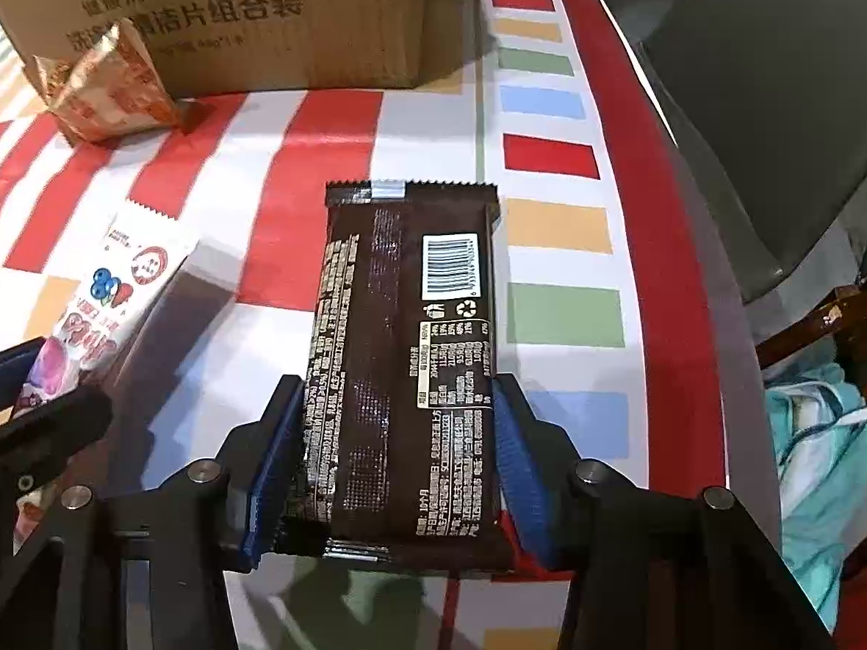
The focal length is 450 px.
[INFO] the dark brown chocolate bar pack at column 405, row 345 span across: 5.0 cm.
[INFO] point-to-point distance the Lotso pack at column 119, row 294–the dark brown chocolate bar pack at column 405, row 345: 8.7 cm.
